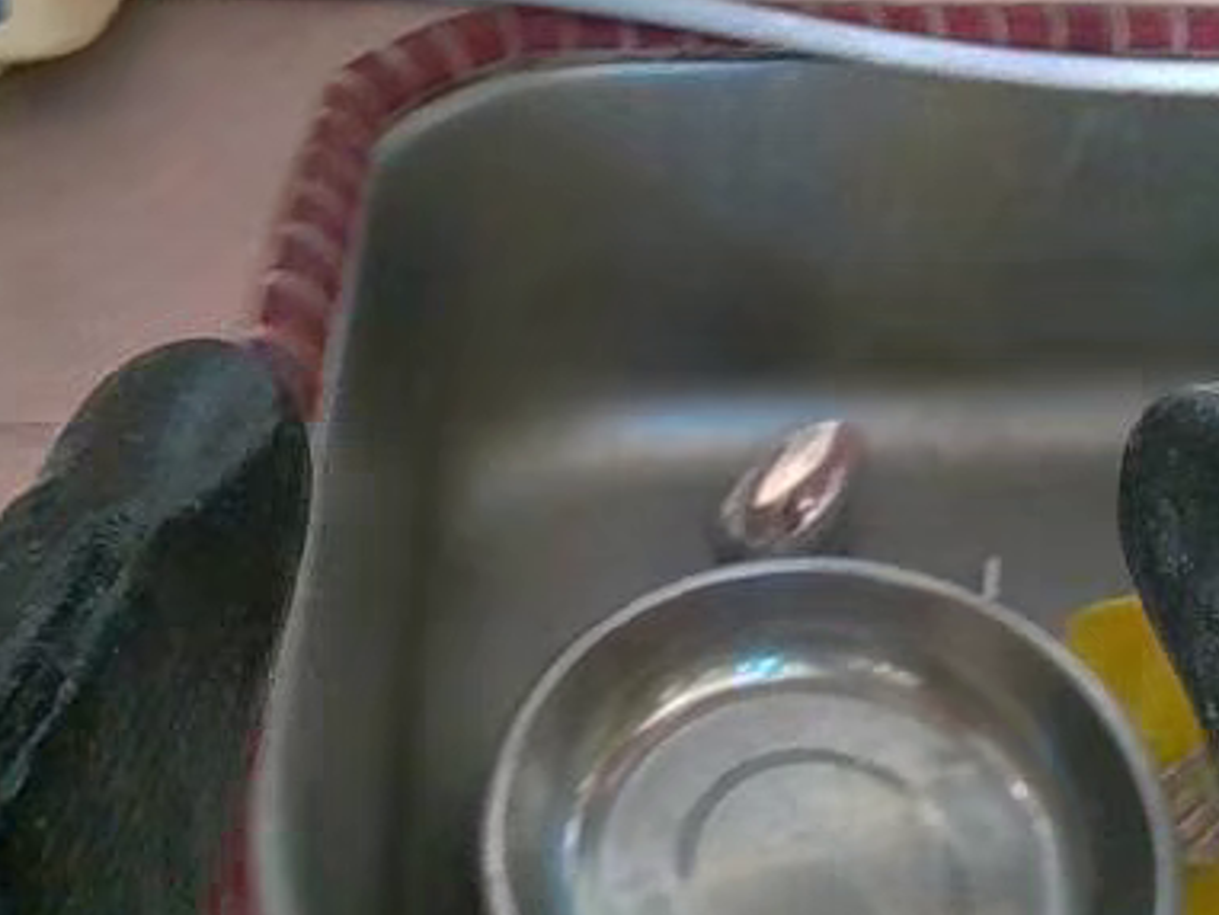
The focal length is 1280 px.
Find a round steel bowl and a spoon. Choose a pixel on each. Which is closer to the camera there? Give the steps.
Round steel bowl: pixel (807, 852), depth ≈ 33.8 cm
Spoon: pixel (788, 484), depth ≈ 42.2 cm
Compare the depths: 33.8 < 42.2
Closer to the camera: round steel bowl
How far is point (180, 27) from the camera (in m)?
0.360
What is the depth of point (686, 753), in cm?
36.2
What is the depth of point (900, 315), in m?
0.443
